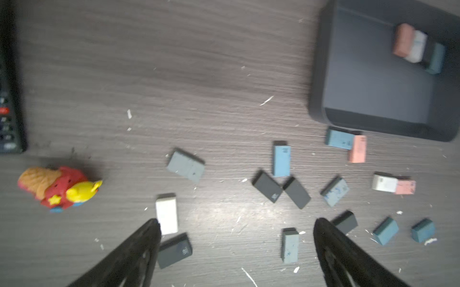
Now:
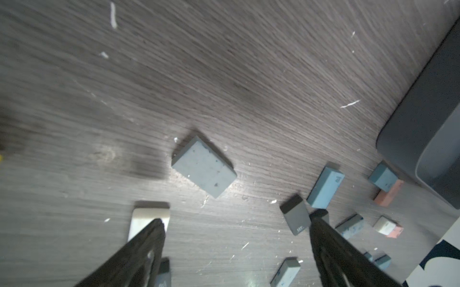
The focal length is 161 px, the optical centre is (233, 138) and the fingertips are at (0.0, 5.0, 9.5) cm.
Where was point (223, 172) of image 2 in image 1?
[195, 165]
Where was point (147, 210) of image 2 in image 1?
[163, 199]
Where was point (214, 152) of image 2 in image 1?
[187, 155]
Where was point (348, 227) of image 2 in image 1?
[330, 189]
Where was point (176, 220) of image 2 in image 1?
[182, 204]
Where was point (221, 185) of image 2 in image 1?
[197, 173]
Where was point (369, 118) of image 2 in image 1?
[290, 103]
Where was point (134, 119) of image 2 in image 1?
[146, 151]
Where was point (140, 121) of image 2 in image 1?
[148, 151]
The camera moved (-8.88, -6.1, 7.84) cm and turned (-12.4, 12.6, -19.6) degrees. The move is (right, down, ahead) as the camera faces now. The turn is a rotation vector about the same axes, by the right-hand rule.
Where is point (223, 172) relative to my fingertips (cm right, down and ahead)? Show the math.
Same point in image 1: (195, 165)
Lens distortion: small
Corrected for the turn = (195, 165) rotated by (12.4, -12.6, 19.6) degrees = (154, 109)
Parallax in x = 154 - 223 = -69 px
Pixels from centre = 154 - 233 = -79 px
Depth = (focal length * move right - pixels from centre * move ahead) / parallax = (161 * (-8.88) - (-79) * 7.84) / (-69) = (-1429.68 - (-619.36)) / (-69) = -810.32 / (-69) = 11.7 cm
Right of the camera = (x - centre x) * depth / focal length = (223 - 233) * 11.7 / 161 = -0.7 cm
Down from the camera = (y - centre y) * depth / focal length = (172 - 138) * 11.7 / 161 = 2.5 cm
From the fingertips = (right, down, depth) - fingertips = (-0.7, 2.5, 11.7) - (0.0, 5.0, 9.5) = (-0.7, -2.5, 2.2) cm
Is that point where the fingertips would close? no
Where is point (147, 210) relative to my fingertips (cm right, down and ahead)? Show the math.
Same point in image 1: (163, 199)
Lens distortion: small
Corrected for the turn = (163, 199) rotated by (12.4, -12.6, 19.6) degrees = (108, 133)
Parallax in y = 133 - 210 = -77 px
Pixels from centre = 133 - 138 = -5 px
Depth = (focal length * move down - pixels from centre * move ahead) / parallax = (161 * (-6.1) - (-5) * 7.84) / (-77) = (-982.1 - (-39.2)) / (-77) = -942.9 / (-77) = 12.2 cm
Right of the camera ~ -6.6 cm
Down from the camera ~ 5.1 cm
From the fingertips = (right, down, depth) - fingertips = (-6.6, 5.1, 12.2) - (0.0, 5.0, 9.5) = (-6.6, 0.1, 2.7) cm
Is that point where the fingertips would close? no
